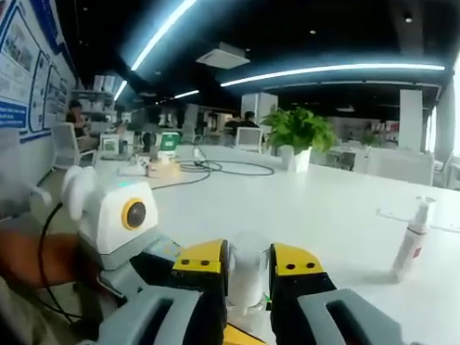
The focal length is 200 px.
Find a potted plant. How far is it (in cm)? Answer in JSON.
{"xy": [298, 132], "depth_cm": 86.3}
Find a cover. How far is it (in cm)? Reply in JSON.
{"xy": [247, 266], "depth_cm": 10.0}
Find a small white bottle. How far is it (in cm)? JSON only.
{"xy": [411, 235], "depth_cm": 17.4}
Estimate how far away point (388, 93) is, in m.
4.21
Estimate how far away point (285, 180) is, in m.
0.79
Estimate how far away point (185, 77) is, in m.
4.87
